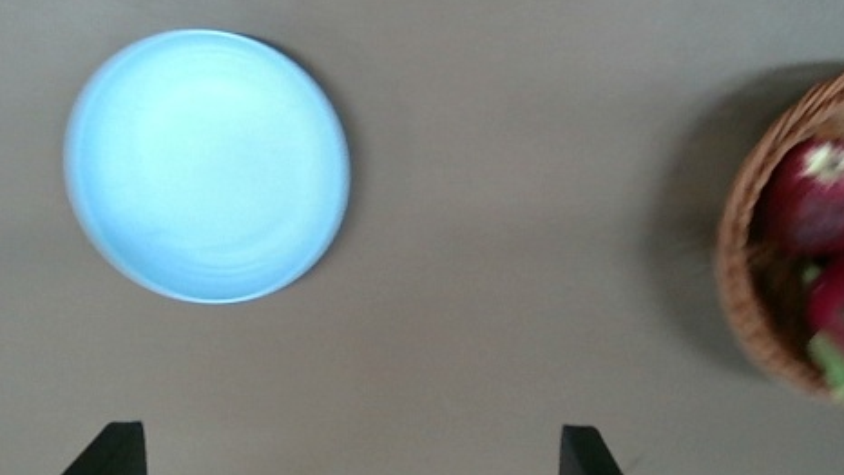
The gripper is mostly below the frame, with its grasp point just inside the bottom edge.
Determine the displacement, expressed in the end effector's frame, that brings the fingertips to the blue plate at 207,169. Left by 131 millimeters; up by 53 millimeters; forward by 361 millimeters.
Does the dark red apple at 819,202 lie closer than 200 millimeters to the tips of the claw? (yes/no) No.
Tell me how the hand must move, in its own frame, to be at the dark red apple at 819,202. Right by 275 millimeters; up by 37 millimeters; forward by 278 millimeters.
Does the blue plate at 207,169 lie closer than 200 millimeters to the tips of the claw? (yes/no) No.
